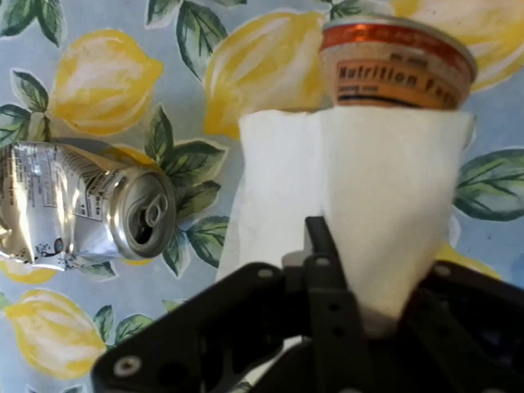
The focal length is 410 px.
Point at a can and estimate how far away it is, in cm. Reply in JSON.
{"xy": [55, 206], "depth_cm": 26.2}
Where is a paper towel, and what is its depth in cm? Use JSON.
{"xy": [354, 164], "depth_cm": 14.6}
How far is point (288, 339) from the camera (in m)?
0.134
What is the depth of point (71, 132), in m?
0.292
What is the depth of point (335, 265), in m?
0.125
